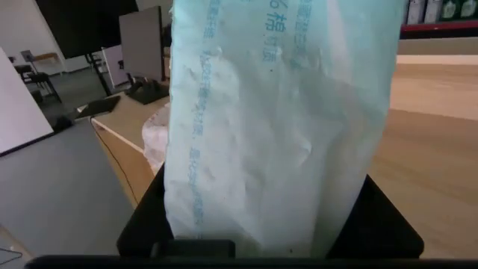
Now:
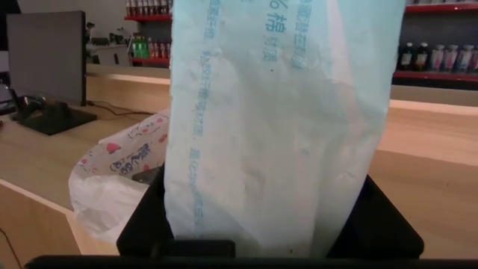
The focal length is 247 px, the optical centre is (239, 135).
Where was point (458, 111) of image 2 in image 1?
out of view
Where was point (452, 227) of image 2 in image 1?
[457, 188]
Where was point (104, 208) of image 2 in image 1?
[156, 147]
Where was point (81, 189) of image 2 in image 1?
[144, 135]
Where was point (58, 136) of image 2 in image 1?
[150, 105]
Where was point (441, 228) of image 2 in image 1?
[442, 188]
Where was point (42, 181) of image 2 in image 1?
[135, 134]
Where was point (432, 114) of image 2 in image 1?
out of view
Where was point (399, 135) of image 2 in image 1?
[444, 97]
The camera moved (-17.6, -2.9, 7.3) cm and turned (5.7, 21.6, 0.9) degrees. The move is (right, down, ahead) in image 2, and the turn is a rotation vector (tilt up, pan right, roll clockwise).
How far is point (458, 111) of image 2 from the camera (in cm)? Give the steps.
In image 1: out of view, so can't triangulate
Depth by eye ≈ 49.0 cm
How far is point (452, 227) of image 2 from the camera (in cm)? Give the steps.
In image 1: (457, 188)
Lens distortion: small
Corrected for the turn = (457, 188) rotated by (-5.7, -21.6, -0.9) degrees = (332, 199)
Disparity in x = 332 - 452 = -120 px
Pixels from centre = 332 - 239 = 93 px
Depth = (focal length * move right - pixels from centre * move ahead) / disparity = (247 * (-17.6) - 93 * 7.3) / (-120) = (-4347.2 - 678.9) / (-120) = -5026.1 / (-120) = 41.9 cm
